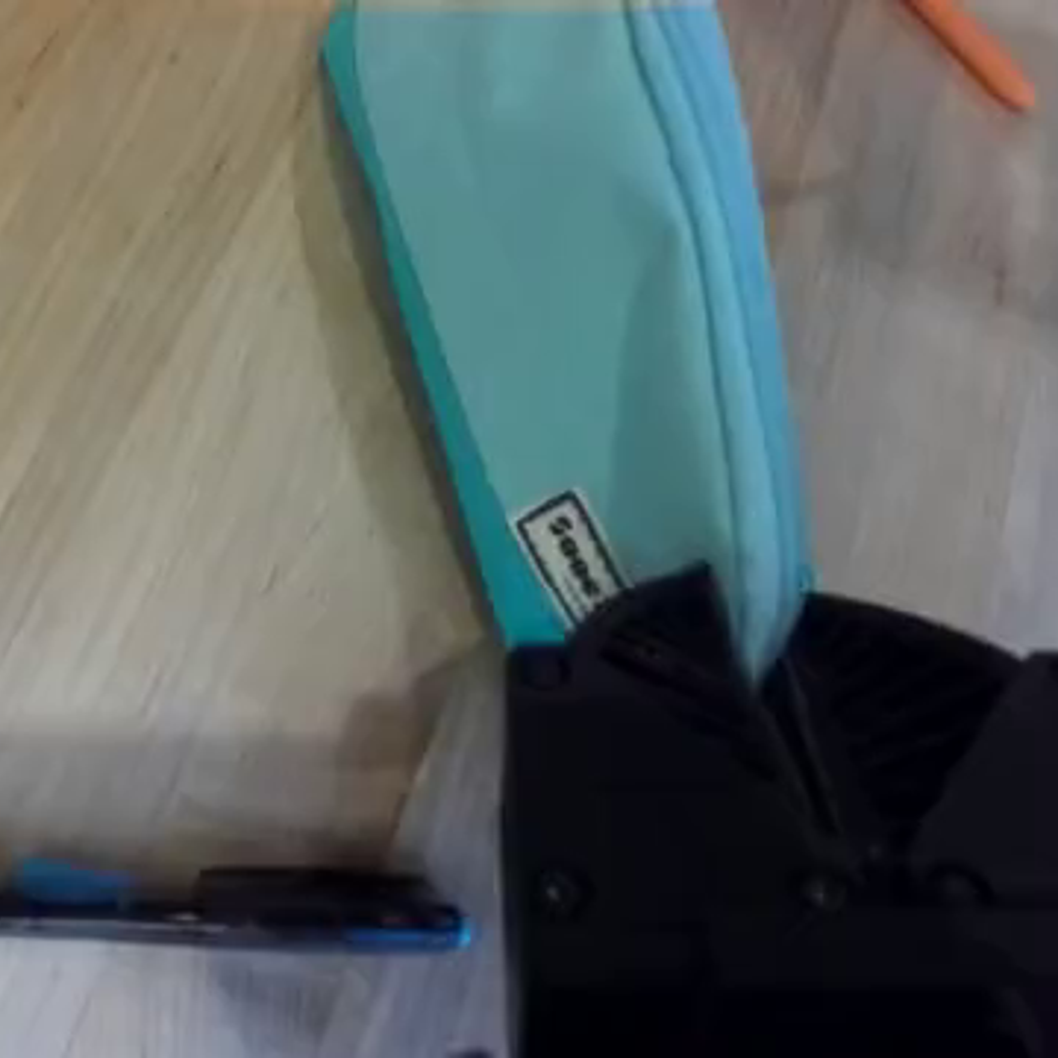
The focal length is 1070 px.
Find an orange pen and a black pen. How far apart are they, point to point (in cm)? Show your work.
Orange pen: pixel (974, 45), depth ~ 36.6 cm
Black pen: pixel (274, 909), depth ~ 21.6 cm
Offset in the image plane ~ 32.1 cm
Depth offset = 36.6 - 21.6 = 15.0 cm
Straight-line distance = sqrt(offset in the image plane**2 + depth offset**2) = sqrt(32.1**2 + 15.0**2) = 35.4 cm
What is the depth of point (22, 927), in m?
0.205
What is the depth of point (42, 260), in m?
0.255
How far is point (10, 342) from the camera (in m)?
0.246
